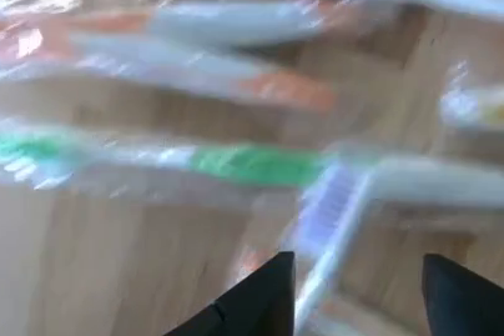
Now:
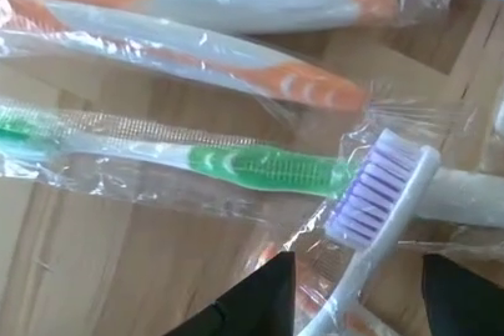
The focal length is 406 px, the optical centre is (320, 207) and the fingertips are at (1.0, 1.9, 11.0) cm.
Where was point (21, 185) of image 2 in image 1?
[46, 194]
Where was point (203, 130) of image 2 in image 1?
[200, 135]
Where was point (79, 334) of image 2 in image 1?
[103, 317]
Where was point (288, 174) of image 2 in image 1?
[276, 170]
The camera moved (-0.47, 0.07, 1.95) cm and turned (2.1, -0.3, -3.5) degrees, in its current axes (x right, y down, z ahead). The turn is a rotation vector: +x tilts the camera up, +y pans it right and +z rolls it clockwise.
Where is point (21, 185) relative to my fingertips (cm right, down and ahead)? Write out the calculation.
Same point in image 1: (46, 194)
Lens distortion: small
Without the rotation = (46, 194) rotated by (-2.1, 0.3, 3.5) degrees = (50, 192)
Parallax in x = 50 - 21 = 29 px
Pixels from centre = 50 - 320 = -270 px
Depth = (focal length × move right - pixels from centre × move ahead) / parallax = (406 × (-0.47) - (-270) × 1.95) / 29 = (-190.82 - (-526.5)) / 29 = 335.68 / 29 = 11.6 cm
Right of the camera ≈ -8.7 cm
Down from the camera ≈ -0.6 cm
Offset = (right, down, depth) - fingertips = (-8.7, -0.6, 11.6) - (1.0, 1.9, 11.0) = (-9.7, -2.5, 0.6) cm
Between the fingers? no
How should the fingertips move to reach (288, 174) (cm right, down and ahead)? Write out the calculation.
Same point in image 1: (276, 170)
Lens distortion: small
Without the rotation = (276, 170) rotated by (-2.1, 0.3, 3.5) degrees = (280, 182)
Parallax in x = 280 - 288 = -8 px, too small to triangulate
Estimated depth ≈ 10.2 cm
Right of the camera = (x - centre x) × depth / focal length = (288 - 320) × 10.2 / 406 = -0.8 cm
Down from the camera = (y - centre y) × depth / focal length = (174 - 207) × 10.2 / 406 = -0.8 cm
Offset = (right, down, depth) - fingertips = (-0.8, -0.8, 10.2) - (1.0, 1.9, 11.0) = (-1.8, -2.7, -0.8) cm
Between the fingers? no
